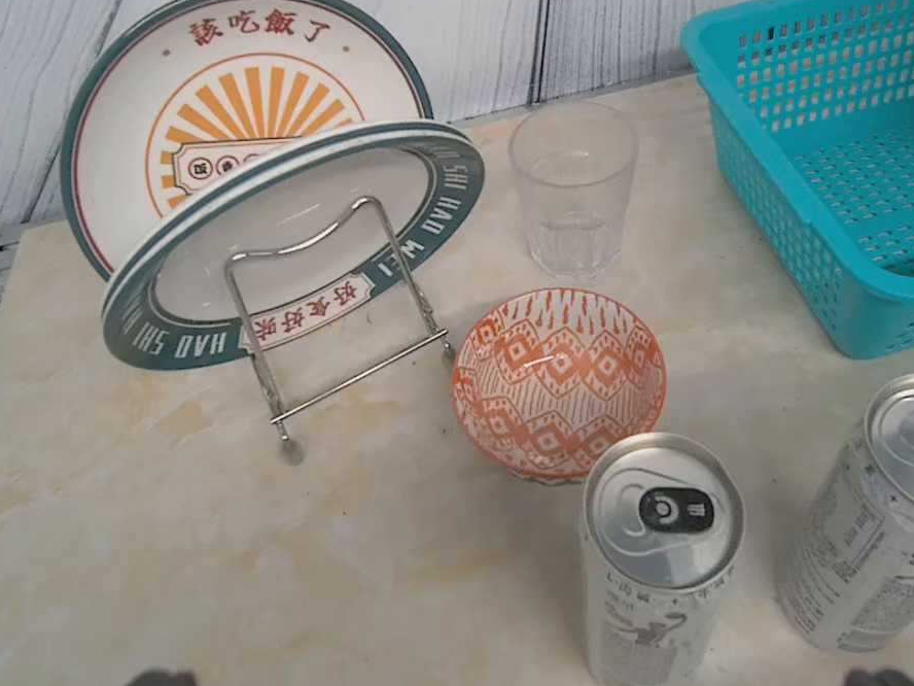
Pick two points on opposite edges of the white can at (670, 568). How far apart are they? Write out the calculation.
True span ≈ 4.8 cm
Edges: (583, 568), (732, 568)
Apparent span = 732 - 583 = 149 px
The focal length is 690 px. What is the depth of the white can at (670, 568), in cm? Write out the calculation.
Distance = focal length * true span / apparent span = 690 * 4.8 / 149 = 22.2 cm
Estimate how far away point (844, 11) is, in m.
0.488
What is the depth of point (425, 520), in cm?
38.4
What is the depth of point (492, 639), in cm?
34.4
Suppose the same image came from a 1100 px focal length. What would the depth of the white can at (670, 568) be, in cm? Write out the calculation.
Distance = focal length * true span / apparent span = 1100 * 4.8 / 149 = 35.4 cm
